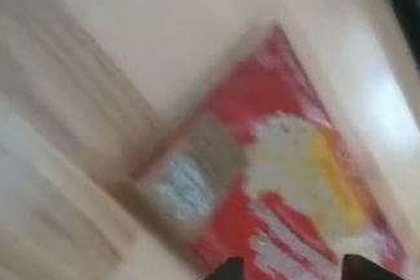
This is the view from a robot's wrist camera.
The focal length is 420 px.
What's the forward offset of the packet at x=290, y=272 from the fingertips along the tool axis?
3 in
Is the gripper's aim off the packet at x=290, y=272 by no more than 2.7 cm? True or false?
false
